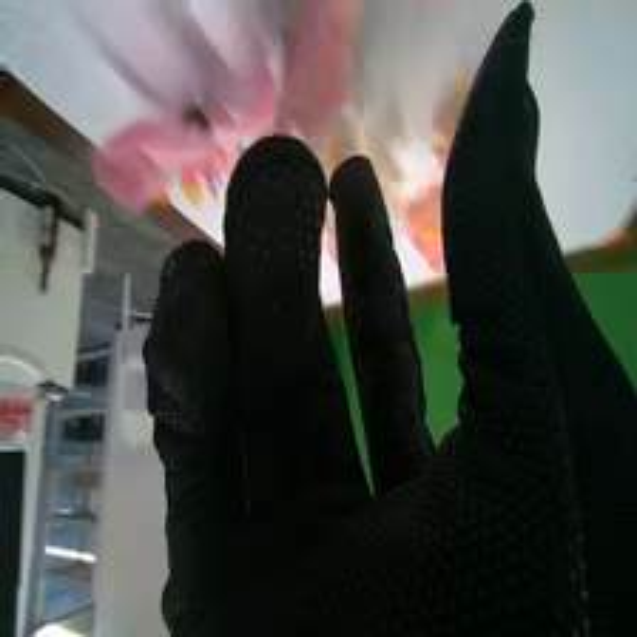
Seen from the camera, the spot at pixel (115,547) lies at a depth of 280.8 centimetres.
The spot at pixel (456,44) lies at roughly 13.9 centimetres from the camera.
Taking the spot at pixel (558,29) as the reference, the spot at pixel (154,561) is farther away by 254.5 centimetres.
The camera is separated from the spot at pixel (385,100) by 16.2 centimetres.
From the viewpoint of this photo, the spot at pixel (172,226) is 24.4 centimetres away.
